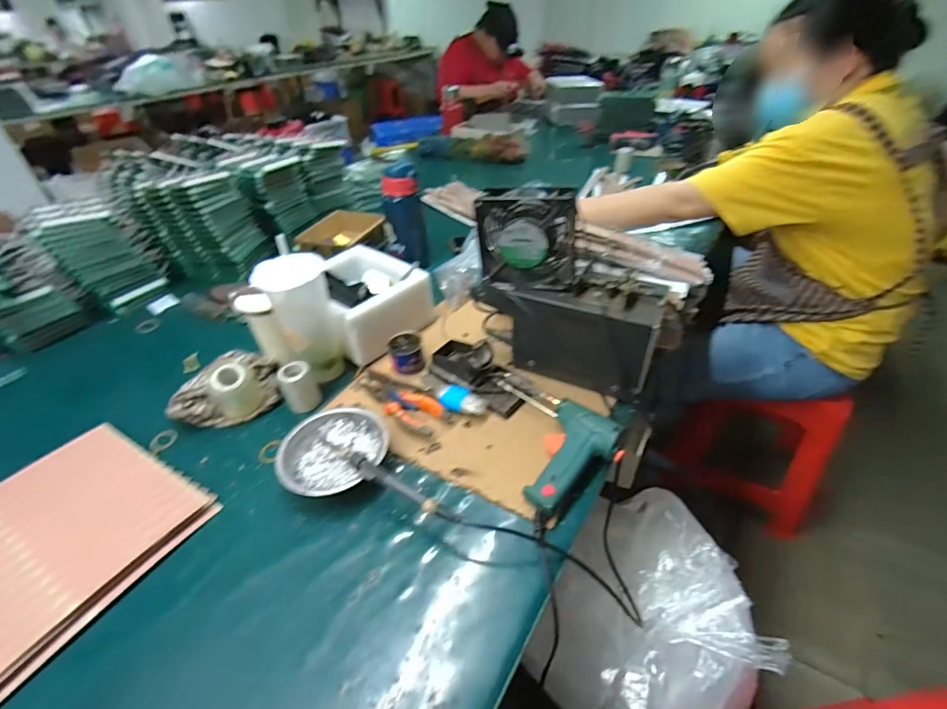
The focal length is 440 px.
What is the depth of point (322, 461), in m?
0.53
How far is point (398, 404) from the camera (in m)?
0.60
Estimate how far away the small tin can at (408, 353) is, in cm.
67.7
